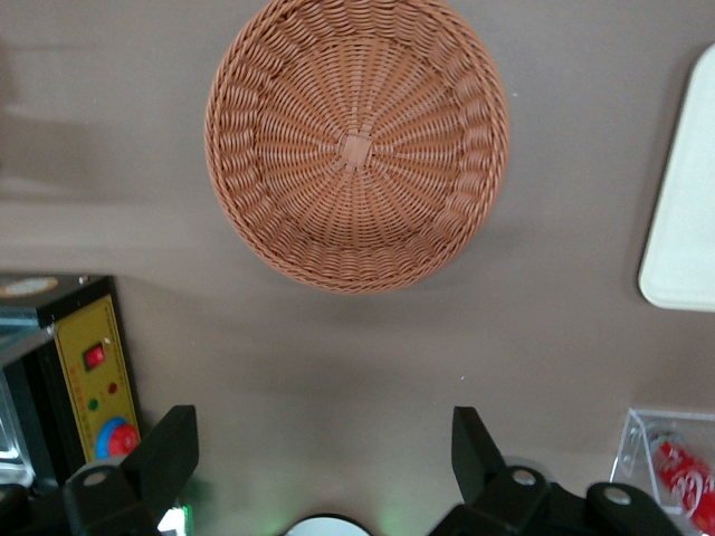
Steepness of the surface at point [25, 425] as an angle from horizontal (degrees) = 1
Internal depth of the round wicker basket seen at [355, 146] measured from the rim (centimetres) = 4.8
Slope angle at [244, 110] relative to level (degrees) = 57
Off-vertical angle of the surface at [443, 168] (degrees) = 83
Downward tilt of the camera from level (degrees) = 71
